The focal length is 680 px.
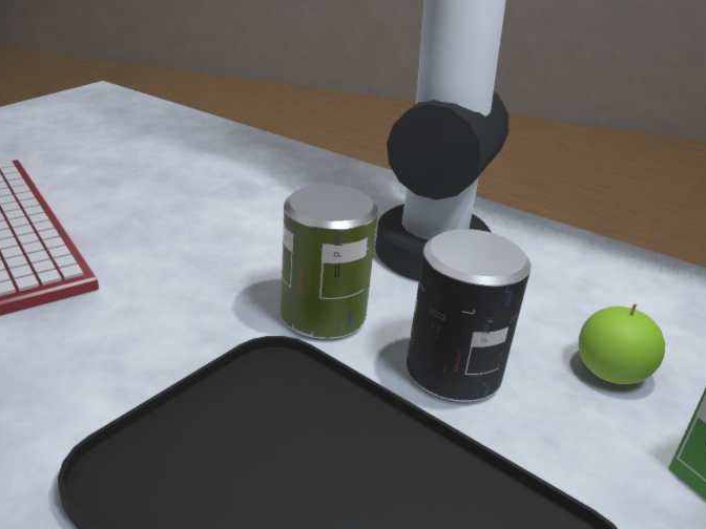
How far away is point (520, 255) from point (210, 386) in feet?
0.79

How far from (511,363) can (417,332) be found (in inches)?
3.92

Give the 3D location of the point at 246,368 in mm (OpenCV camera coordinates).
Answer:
(-82, 80, 514)

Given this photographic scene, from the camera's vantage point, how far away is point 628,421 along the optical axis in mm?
507

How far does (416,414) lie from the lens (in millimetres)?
481

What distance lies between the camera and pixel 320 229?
50.1cm

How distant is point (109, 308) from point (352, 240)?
8.81 inches

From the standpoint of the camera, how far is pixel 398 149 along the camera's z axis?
1.977 ft

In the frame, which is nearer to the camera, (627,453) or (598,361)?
(627,453)

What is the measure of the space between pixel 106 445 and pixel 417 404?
220 millimetres

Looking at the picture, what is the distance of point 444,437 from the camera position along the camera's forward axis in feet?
1.55

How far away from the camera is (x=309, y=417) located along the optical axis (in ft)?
1.56

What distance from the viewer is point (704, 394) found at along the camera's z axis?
17.07 inches

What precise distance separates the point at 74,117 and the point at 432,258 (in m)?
0.70

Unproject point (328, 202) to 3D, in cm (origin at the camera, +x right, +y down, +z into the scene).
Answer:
(-1.9, -4.9, 52.9)

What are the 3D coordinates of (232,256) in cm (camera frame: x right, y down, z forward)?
(-11.8, -0.8, 66.0)

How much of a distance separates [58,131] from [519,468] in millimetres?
758

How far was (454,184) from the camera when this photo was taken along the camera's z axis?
0.59m

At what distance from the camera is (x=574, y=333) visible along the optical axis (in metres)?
0.60
